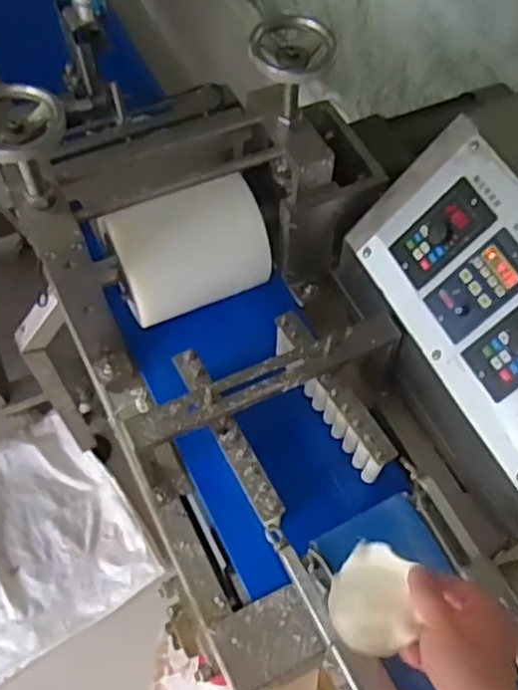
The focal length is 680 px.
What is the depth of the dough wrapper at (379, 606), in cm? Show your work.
Edge pixels: (373, 541), (373, 657)
Real size ≈ 9.7 cm
Size in pixels = 657 − 541 = 116 px
Distance from the camera = focal length × real size ÷ size in pixels = 680 × 9.7 ÷ 116 = 56.9 cm
